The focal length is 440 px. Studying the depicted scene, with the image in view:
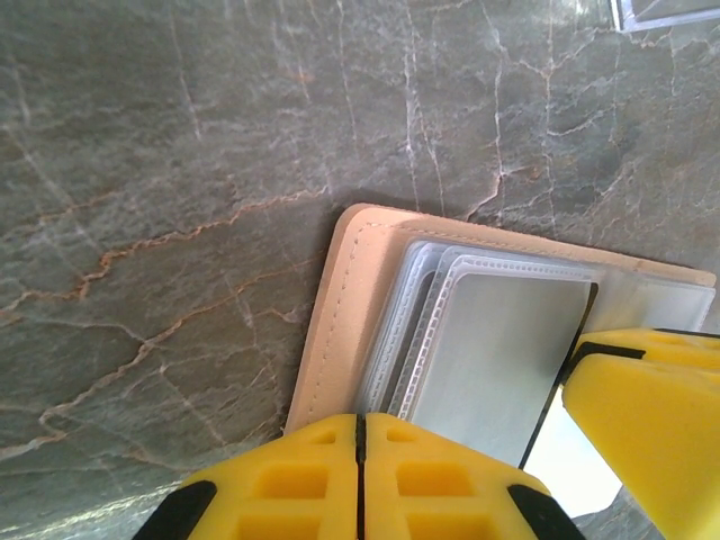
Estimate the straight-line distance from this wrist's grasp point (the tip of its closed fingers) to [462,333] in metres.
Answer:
0.03

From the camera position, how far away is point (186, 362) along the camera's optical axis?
7.7cm

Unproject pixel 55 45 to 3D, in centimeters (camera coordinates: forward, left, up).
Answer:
(5.3, 3.6, 2.7)

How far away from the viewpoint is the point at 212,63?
2.42 inches

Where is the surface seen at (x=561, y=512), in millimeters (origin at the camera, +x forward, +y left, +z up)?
(57, -27, -31)

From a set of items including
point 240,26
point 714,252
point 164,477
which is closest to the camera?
point 240,26

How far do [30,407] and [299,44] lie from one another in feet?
0.23

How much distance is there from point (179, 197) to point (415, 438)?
56mm

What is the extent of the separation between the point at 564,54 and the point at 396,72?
42 mm

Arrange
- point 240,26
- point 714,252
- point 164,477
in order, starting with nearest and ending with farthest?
point 240,26, point 164,477, point 714,252

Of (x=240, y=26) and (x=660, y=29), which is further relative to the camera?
(x=660, y=29)

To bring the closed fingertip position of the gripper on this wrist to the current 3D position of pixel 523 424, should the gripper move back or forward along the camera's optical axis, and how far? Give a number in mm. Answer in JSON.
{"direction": "forward", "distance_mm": 31}

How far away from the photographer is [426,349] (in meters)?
0.09

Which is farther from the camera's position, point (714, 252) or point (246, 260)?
point (714, 252)

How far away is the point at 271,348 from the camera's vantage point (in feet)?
0.28

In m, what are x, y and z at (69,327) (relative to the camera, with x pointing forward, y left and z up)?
(0.066, 0.043, -0.009)

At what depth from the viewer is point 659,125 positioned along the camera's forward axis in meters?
0.12

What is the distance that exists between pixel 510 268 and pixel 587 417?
0.137 ft

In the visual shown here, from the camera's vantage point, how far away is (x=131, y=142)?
0.06 meters

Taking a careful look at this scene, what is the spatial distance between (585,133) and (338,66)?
0.07m

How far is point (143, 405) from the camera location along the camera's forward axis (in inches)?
2.99

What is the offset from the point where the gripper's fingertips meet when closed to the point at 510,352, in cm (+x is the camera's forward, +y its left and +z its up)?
(1.5, -3.7, 1.5)

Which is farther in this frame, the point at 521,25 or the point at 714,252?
the point at 714,252

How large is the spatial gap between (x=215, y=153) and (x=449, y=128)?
1.75 inches

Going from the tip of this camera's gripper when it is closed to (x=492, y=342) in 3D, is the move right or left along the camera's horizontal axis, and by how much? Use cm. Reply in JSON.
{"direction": "right", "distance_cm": 3.1}

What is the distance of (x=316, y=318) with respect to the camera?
0.08m

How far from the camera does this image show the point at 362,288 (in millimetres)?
84
